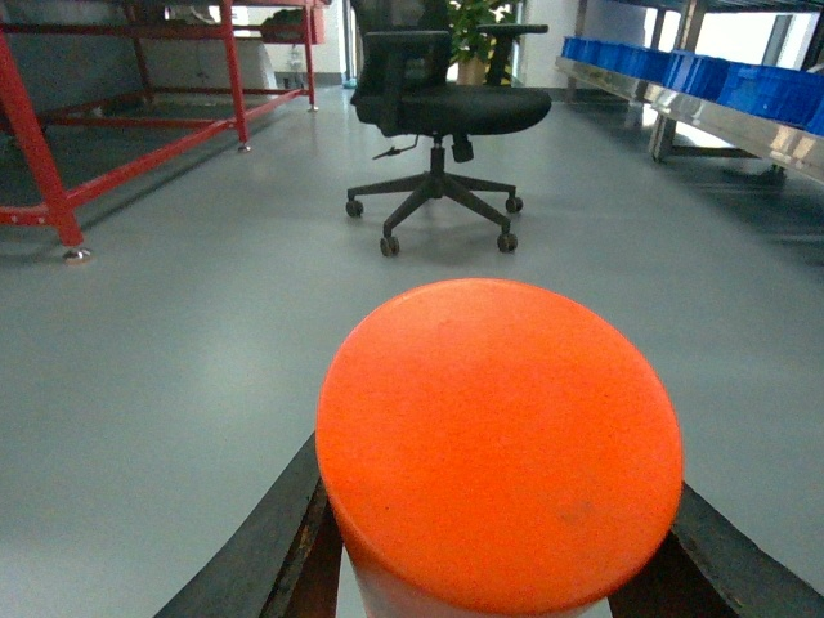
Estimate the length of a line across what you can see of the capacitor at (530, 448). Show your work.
True span ≈ 4.6 cm
Opposite edges: (317, 448), (683, 448)
Apparent span = 683 - 317 = 366 px
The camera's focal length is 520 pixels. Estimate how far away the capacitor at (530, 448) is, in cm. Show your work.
Distance from the camera = focal length × true span / apparent span = 520 × 4.6 / 366 = 6.5 cm
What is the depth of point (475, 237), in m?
1.706
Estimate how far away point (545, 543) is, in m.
0.058
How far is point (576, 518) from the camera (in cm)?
6.0
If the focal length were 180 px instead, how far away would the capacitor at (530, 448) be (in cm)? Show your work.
Distance from the camera = focal length × true span / apparent span = 180 × 4.6 / 366 = 2.3 cm
